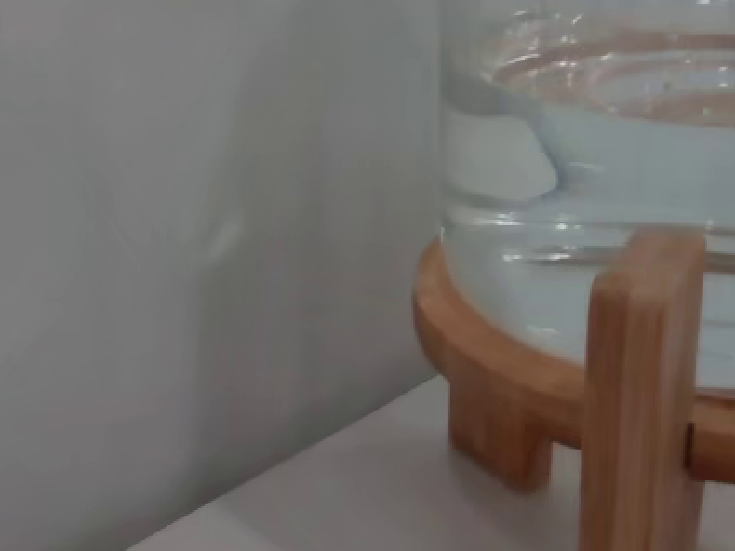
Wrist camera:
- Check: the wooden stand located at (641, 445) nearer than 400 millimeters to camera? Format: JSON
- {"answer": true}
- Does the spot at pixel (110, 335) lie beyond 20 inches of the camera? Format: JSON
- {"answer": false}
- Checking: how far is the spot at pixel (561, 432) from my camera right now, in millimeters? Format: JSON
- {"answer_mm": 240}
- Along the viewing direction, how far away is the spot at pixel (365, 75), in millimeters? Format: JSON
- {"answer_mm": 393}
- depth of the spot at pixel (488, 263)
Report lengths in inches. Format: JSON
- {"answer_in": 10.4}
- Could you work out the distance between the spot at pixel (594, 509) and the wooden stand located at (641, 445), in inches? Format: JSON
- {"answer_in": 0.7}
